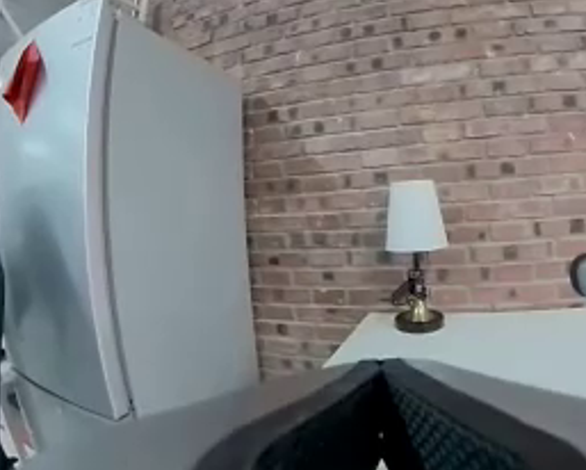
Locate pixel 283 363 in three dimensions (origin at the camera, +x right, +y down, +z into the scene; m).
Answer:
(-0.041, 0.449, 1.196)

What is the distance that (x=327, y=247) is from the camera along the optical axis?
1078 millimetres

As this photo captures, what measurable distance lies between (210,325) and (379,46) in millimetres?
951

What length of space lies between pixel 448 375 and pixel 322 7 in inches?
47.62

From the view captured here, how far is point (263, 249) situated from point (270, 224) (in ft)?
0.293

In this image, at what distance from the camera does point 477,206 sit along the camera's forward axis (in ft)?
2.827

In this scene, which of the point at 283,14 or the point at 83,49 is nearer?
the point at 83,49

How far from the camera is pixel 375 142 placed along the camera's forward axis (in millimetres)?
974

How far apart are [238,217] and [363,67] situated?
0.608 metres

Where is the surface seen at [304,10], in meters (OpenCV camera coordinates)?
(0.009, -0.760, 1.035)

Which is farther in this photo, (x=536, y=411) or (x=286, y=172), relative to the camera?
(x=286, y=172)

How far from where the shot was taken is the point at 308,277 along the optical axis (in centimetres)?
111.7

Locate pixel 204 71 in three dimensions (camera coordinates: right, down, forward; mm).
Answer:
(-262, -445, 909)

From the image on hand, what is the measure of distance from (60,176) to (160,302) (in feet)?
1.121

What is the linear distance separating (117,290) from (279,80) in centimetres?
80.3

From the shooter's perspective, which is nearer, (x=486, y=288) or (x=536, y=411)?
(x=536, y=411)

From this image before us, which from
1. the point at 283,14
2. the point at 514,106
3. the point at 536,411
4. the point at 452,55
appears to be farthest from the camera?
the point at 283,14

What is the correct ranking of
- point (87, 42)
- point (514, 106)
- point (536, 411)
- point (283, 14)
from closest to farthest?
point (536, 411), point (87, 42), point (514, 106), point (283, 14)

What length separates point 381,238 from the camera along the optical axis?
0.997 metres

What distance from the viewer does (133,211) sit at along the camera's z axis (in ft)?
2.404

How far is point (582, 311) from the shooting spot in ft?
2.377

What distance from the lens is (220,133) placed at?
99.1cm

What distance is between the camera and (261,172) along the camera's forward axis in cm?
115.8
